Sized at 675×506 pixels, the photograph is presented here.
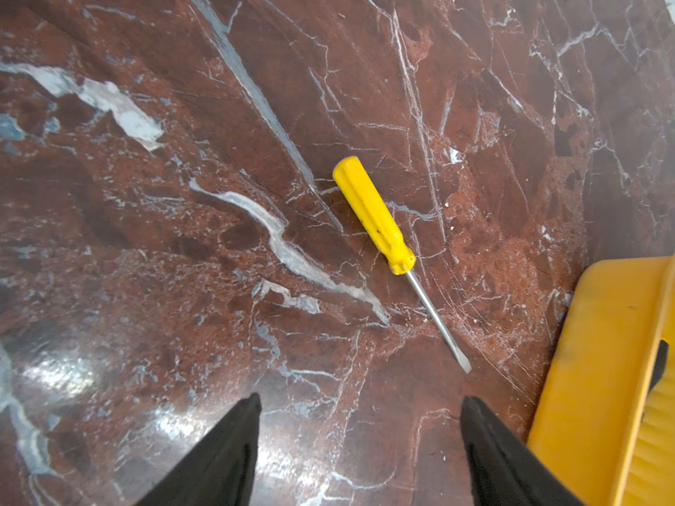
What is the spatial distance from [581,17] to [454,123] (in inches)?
7.73

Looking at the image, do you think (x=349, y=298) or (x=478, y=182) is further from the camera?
(x=478, y=182)

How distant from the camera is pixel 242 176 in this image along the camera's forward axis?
14.3 centimetres

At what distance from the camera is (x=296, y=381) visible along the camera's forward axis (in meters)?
0.15

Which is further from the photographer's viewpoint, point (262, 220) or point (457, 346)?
point (457, 346)

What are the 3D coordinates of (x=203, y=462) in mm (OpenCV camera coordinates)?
(-31, 47, 71)

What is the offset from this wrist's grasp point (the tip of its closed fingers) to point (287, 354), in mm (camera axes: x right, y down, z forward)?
(-33, 0, 56)

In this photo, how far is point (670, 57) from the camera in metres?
0.31

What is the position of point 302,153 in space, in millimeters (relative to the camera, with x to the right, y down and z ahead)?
(-18, -50, 153)

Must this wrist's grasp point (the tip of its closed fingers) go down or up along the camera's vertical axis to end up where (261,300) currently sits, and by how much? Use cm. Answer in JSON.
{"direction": "up", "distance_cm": 2.8}

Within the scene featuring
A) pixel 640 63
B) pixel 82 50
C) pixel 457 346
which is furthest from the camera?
pixel 640 63

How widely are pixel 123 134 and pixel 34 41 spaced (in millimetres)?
39

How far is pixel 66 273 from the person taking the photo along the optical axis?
120 mm

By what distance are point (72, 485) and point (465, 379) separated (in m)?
0.21

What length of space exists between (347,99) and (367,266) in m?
0.09

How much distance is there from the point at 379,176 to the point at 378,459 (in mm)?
160

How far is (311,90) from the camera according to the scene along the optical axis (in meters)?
0.15

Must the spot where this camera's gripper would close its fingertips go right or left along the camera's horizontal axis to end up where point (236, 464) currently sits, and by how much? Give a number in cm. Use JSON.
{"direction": "left", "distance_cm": 3.7}

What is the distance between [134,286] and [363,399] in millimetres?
128

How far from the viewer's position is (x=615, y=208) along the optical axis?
269mm

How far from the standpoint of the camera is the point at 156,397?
131 millimetres

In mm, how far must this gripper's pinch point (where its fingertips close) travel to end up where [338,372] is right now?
67

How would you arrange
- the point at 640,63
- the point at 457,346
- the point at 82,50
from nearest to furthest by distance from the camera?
the point at 82,50 < the point at 457,346 < the point at 640,63

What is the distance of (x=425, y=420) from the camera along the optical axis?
183mm

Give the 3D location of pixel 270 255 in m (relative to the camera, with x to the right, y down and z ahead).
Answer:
(-0.033, 0.001, 0.147)

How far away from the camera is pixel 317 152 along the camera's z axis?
0.512ft

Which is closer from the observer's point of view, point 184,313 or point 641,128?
point 184,313
